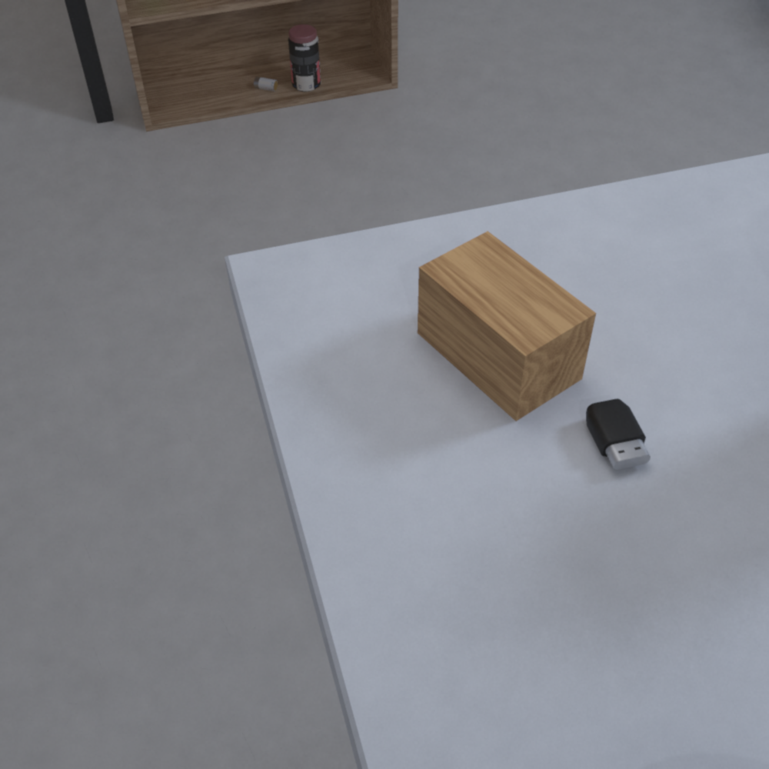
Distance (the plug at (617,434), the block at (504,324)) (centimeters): 7.2
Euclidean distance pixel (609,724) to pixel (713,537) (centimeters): 10.1
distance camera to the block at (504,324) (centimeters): 44.4
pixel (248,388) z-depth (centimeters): 166.9
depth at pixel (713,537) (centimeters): 42.0
